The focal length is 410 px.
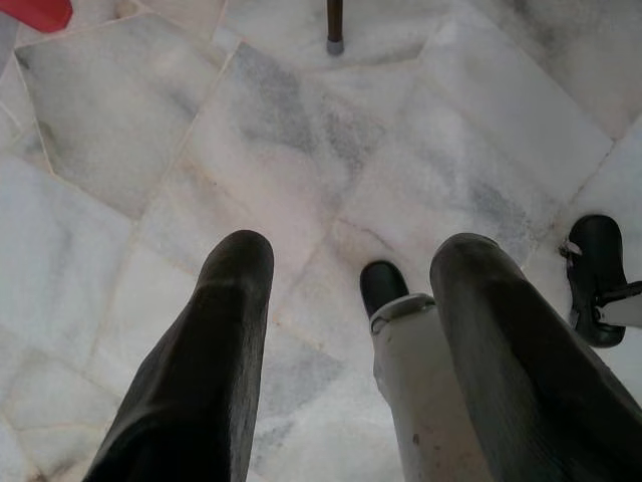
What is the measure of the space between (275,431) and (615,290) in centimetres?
54.9

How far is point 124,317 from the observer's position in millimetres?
681

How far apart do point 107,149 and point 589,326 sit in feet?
2.594

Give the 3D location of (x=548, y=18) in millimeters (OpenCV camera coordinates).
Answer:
(335, -327, 592)

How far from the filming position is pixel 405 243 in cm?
63.1

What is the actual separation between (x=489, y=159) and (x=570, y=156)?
120 millimetres

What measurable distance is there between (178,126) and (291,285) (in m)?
0.311

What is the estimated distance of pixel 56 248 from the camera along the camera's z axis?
0.683 metres

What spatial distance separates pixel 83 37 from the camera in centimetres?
64.7

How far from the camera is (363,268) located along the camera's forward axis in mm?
636

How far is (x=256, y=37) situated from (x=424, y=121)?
288mm

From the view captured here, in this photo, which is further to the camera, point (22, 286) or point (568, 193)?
point (22, 286)

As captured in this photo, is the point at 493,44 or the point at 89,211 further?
the point at 89,211

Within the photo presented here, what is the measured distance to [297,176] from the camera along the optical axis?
635mm

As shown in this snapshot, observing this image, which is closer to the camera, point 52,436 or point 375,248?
point 375,248

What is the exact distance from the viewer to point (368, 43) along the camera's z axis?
61.0 cm

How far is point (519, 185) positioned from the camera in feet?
2.007

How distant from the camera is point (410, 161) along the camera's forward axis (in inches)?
24.42

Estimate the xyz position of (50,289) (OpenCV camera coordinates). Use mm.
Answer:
(-462, 84, 691)

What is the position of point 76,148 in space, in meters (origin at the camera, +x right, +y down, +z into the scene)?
(-0.401, -0.152, 0.663)

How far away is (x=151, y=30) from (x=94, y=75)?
0.119m
